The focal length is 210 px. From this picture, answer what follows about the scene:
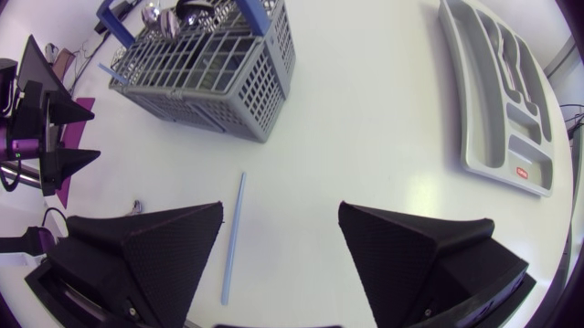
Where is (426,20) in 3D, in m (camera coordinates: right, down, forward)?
(0.266, -0.272, 0.266)

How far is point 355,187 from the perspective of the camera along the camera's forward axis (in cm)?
22.8

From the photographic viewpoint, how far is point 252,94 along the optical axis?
0.180 meters

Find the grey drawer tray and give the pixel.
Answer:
(496, 91)

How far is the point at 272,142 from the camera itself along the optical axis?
25.6 cm

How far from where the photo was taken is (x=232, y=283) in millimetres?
223

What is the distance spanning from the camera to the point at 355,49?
0.885 ft

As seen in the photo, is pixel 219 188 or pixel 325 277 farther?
pixel 219 188

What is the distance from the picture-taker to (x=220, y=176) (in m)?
0.257

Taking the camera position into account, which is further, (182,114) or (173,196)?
(173,196)

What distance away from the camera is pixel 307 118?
0.841 ft

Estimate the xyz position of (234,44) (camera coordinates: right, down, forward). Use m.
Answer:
(-0.050, -0.105, 0.156)

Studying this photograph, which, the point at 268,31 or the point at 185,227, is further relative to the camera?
the point at 268,31

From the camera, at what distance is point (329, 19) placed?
11.50 inches

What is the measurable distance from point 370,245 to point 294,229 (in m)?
0.159

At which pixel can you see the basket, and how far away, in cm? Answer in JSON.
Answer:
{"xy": [209, 63], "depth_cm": 15.1}

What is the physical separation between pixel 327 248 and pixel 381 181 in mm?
98

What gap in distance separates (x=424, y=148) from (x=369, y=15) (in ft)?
0.828

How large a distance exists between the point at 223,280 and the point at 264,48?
0.268 metres
